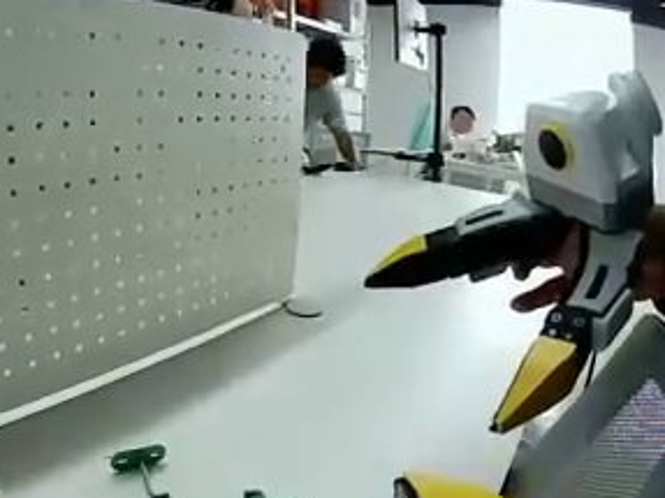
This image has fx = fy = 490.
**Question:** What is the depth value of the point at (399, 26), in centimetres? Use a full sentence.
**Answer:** Looking through the camera, the point at (399, 26) is about 200 centimetres away.

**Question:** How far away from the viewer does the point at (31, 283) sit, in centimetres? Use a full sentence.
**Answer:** The point at (31, 283) sits 35 centimetres from the camera.

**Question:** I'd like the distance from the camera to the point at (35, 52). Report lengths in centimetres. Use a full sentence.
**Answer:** The point at (35, 52) lies at roughly 31 centimetres from the camera.

